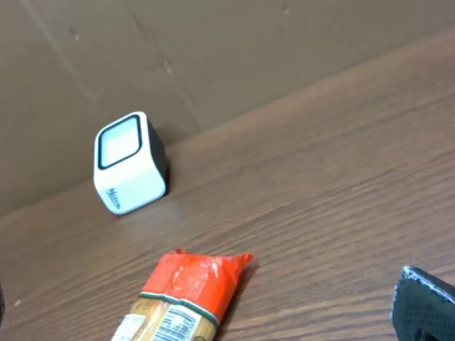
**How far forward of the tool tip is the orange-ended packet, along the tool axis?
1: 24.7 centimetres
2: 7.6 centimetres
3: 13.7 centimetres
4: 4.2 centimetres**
3

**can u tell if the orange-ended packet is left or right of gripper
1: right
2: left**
2

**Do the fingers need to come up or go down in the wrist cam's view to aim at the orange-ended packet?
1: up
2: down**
2

